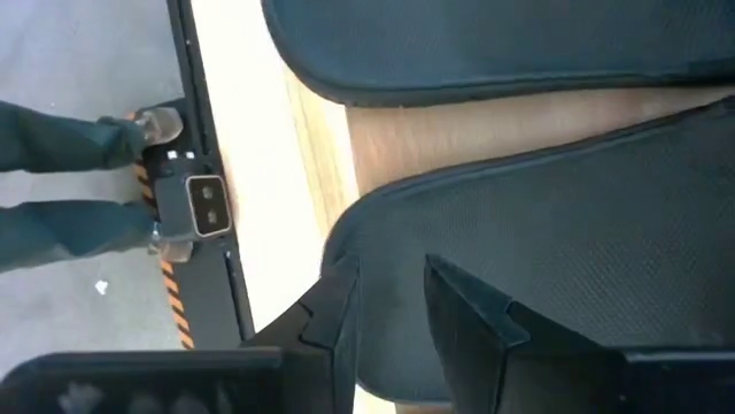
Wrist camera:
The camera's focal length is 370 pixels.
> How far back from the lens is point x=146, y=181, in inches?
46.5 inches from the camera.
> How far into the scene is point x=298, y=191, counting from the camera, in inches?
Around 11.6 inches.
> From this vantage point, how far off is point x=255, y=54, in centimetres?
Roughly 29.0 centimetres.
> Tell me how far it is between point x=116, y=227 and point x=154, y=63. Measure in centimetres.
That's roughly 53.7 centimetres.
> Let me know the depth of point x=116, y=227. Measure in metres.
Close to 0.966 metres.
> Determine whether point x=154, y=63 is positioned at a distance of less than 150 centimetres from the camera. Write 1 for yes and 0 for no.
1
